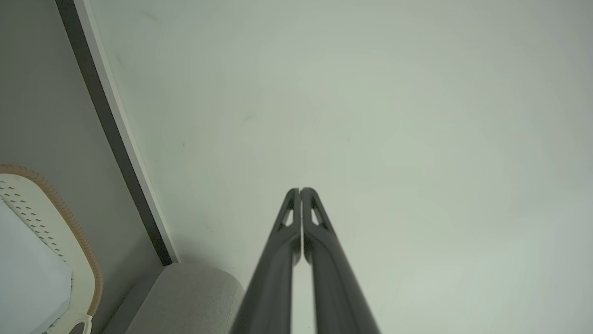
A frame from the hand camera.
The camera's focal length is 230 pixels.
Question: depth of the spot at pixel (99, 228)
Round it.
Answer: ~22 in

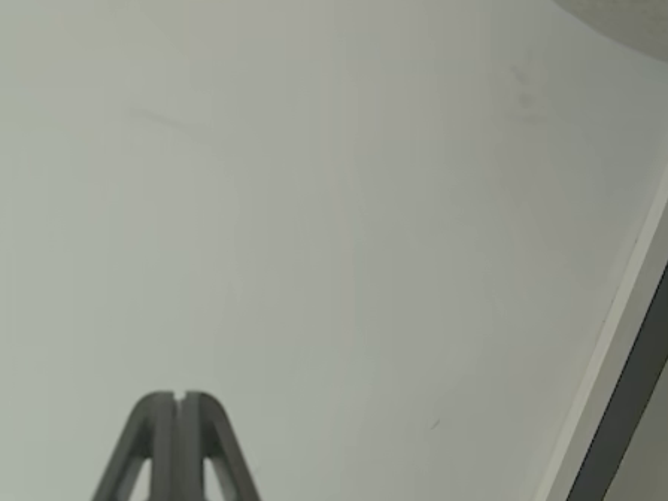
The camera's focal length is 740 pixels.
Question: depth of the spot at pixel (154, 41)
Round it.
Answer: ~20 in

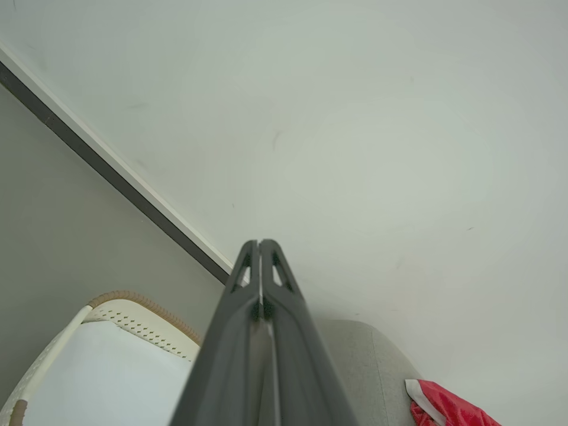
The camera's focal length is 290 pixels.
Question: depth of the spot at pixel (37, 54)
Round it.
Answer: ~19 in

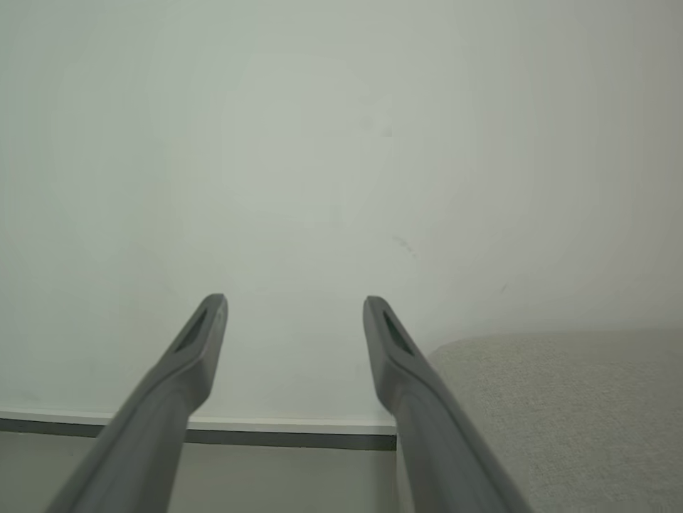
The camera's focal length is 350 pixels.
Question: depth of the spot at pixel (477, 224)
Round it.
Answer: ~22 in

